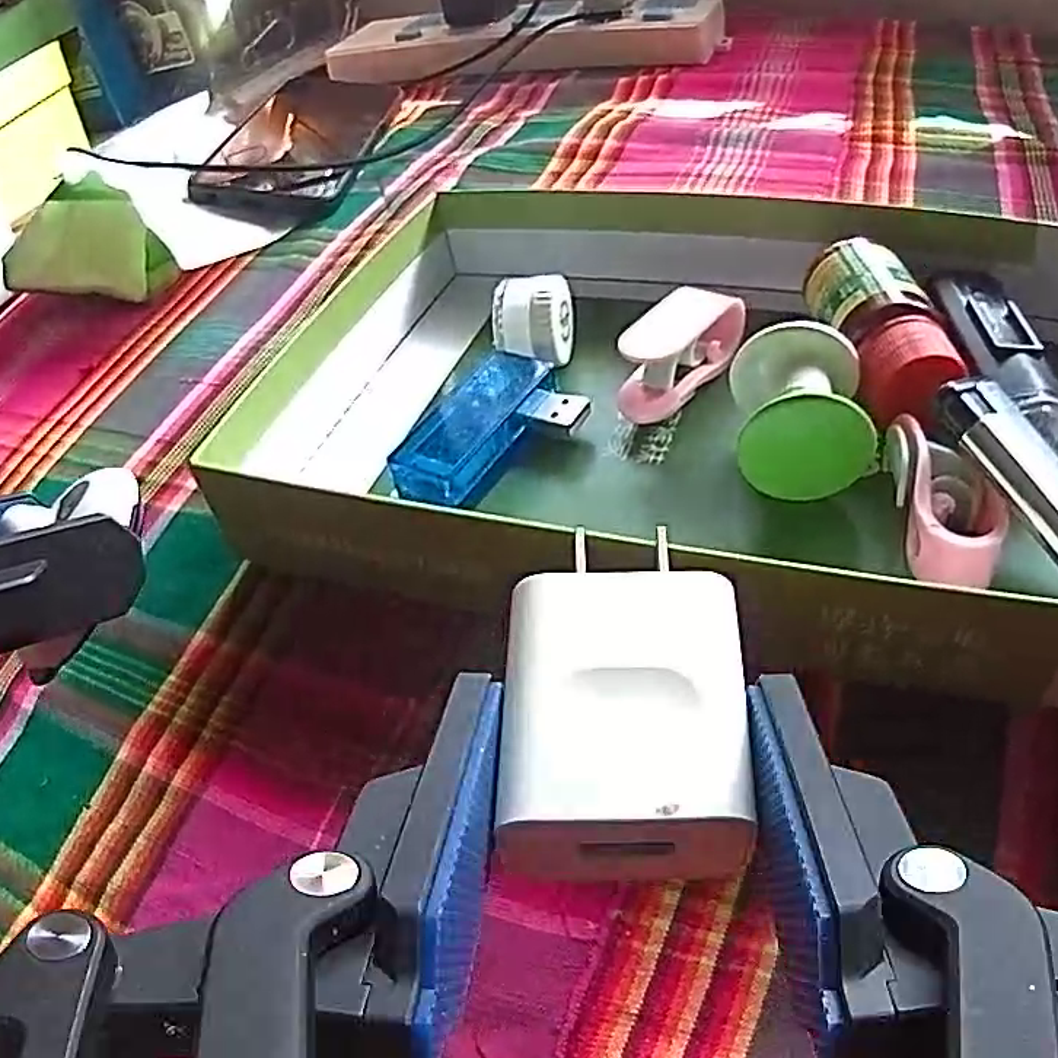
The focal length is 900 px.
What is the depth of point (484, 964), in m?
0.147
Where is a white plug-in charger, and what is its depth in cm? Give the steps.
Position in the image: (625, 717)
Endpoints: (503, 701), (746, 717)
Size in pixels = √((746 - 503)² + (717 - 701)²) = 244 px
Actual size ≈ 3.0 cm
Depth = focal length · actual size / size in pixels = 900 · 3.0 / 244 = 11.1 cm
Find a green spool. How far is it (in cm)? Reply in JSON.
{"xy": [805, 411], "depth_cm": 19.8}
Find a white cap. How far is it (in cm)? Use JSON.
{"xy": [531, 316], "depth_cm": 25.1}
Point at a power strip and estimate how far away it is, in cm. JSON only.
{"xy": [551, 50], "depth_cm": 48.5}
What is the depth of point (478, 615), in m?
0.205
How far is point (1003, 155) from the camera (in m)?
0.353
